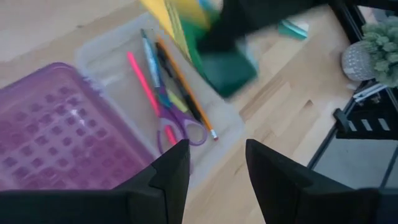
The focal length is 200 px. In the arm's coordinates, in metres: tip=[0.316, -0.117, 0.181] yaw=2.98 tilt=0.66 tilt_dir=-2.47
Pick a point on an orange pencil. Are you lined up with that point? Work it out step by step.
Orange pencil: at (191, 95)
Going straight down, the gripper lands at: (151, 143)
Offset right in the image ≈ 0.066 m
Offset up in the image ≈ 0.072 m
Image right, in the arm's axes = (cos(yaw), sin(yaw)) = (cos(2.98), sin(2.98)) = (-0.987, 0.161)
Image up, in the arm's axes = (-sin(yaw), cos(yaw)) = (-0.161, -0.987)
Move = offset right × image right + offset up × image up = 0.066 × (-0.987, 0.161) + 0.072 × (-0.161, -0.987) = (-0.077, -0.060) m
New position = tip + move = (0.316, -0.117) + (-0.077, -0.060) = (0.239, -0.177) m
Distance to move = √((-0.077)² + (-0.060)²) = 0.098 m
Lined up (within 0.02 m)? 0.098 ≥ 0.02, so no
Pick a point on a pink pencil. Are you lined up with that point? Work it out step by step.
Pink pencil: at (144, 84)
Going straight down, the gripper lands at: (151, 143)
Offset right in the image ≈ -0.005 m
Offset up in the image ≈ 0.080 m
Image right, in the arm's axes = (cos(yaw), sin(yaw)) = (cos(2.98), sin(2.98)) = (-0.987, 0.161)
Image up, in the arm's axes = (-sin(yaw), cos(yaw)) = (-0.161, -0.987)
Move = offset right × image right + offset up × image up = -0.005 × (-0.987, 0.161) + 0.080 × (-0.161, -0.987) = (-0.008, -0.080) m
New position = tip + move = (0.316, -0.117) + (-0.008, -0.080) = (0.308, -0.197) m
Distance to move = √((-0.008)² + (-0.080)²) = 0.080 m
Lined up (within 0.02 m)? 0.080 ≥ 0.02, so no
